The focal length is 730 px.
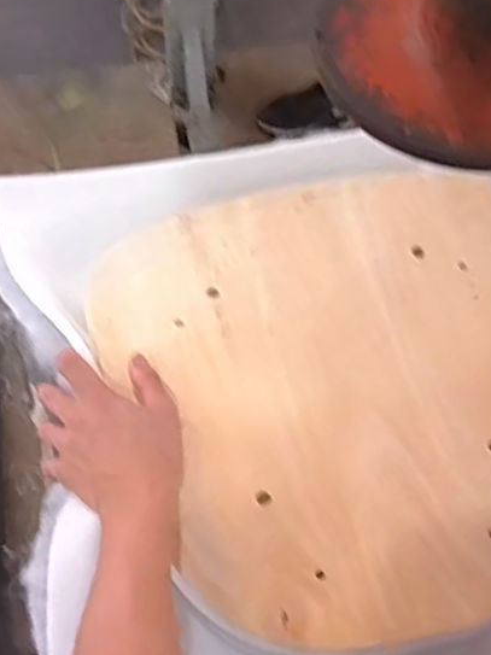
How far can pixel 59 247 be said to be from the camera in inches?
27.89

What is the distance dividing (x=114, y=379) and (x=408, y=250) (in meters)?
0.30

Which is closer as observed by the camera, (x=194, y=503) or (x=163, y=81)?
(x=194, y=503)

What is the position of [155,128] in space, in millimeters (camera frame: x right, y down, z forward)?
(-234, -508, 1931)

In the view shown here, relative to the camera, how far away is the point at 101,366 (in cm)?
63.9

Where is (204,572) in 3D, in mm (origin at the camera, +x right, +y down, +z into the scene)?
(-32, 192, 561)

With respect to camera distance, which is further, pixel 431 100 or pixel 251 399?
pixel 251 399

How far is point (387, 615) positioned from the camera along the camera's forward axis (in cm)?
54.9

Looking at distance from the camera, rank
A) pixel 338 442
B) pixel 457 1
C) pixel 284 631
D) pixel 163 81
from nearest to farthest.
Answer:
pixel 457 1
pixel 284 631
pixel 338 442
pixel 163 81

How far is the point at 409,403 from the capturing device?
641 millimetres

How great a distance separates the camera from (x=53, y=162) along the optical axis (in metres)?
1.83

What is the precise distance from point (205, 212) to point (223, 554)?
0.34 meters

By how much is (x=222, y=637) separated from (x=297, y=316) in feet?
0.94

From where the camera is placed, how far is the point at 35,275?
2.238ft

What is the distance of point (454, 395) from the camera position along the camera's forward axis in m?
0.64

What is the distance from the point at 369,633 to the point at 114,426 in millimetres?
255

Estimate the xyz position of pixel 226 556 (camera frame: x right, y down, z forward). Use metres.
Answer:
(-0.015, 0.182, 0.570)

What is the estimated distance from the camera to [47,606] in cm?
53.4

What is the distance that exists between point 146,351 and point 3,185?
0.23 metres

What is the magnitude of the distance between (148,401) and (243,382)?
0.09 meters

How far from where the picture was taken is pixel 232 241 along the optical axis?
28.20 inches

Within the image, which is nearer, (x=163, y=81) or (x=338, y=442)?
(x=338, y=442)

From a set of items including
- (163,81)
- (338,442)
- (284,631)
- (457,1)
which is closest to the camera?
(457,1)
